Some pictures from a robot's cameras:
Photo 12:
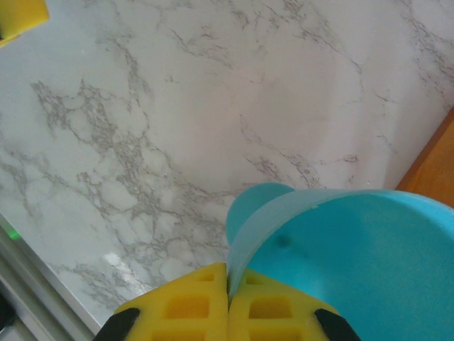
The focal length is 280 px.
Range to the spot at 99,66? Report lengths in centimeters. 30.0 cm
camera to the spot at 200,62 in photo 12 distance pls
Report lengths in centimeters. 29.4 cm
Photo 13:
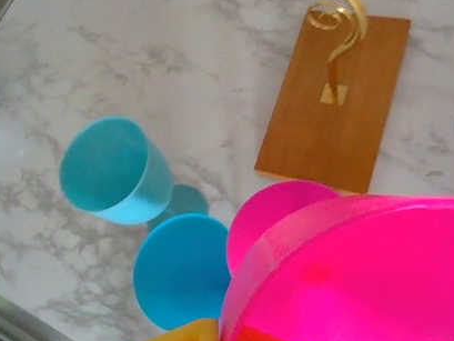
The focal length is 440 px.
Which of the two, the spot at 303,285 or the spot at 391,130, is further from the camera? the spot at 391,130
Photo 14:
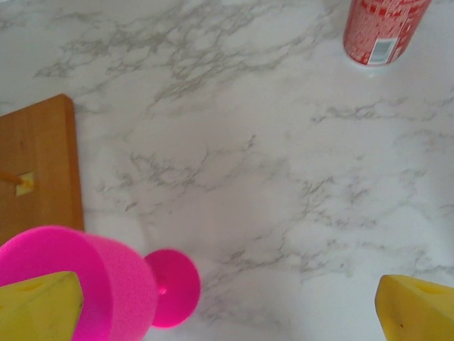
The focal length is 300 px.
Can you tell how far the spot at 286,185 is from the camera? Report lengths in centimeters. 30.6 cm
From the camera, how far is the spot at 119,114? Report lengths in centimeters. 37.6 cm
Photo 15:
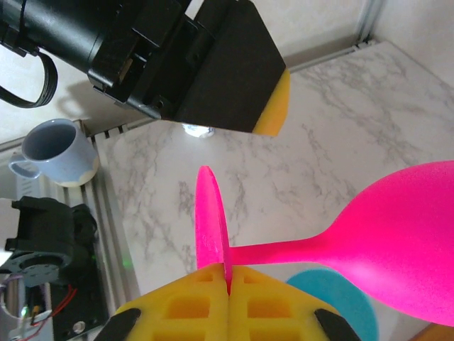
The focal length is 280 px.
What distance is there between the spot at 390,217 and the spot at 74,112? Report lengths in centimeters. 61.0 cm
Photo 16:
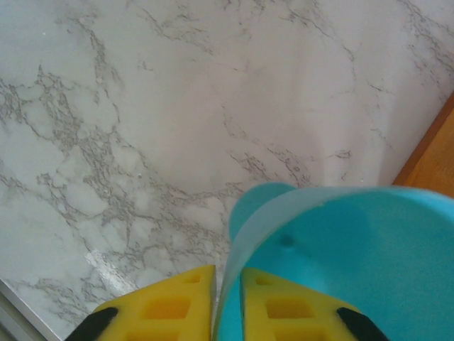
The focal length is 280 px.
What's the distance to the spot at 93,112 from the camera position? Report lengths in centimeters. 25.2 cm
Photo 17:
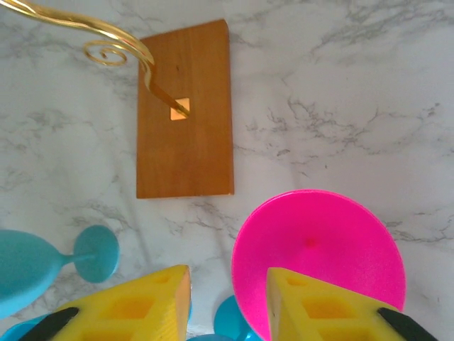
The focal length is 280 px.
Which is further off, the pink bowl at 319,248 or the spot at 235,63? the spot at 235,63
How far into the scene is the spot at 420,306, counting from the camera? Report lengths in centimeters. 25.9 cm
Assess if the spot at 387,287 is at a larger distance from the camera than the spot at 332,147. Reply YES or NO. NO
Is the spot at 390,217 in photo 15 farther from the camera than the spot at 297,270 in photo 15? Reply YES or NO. NO
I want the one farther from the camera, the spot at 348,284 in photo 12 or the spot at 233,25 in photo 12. the spot at 233,25 in photo 12
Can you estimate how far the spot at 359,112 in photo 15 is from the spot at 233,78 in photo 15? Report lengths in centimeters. 51.5 cm
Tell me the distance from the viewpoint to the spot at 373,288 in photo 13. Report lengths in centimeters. 12.0 cm
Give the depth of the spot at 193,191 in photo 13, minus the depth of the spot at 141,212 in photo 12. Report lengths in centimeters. 23.8 cm
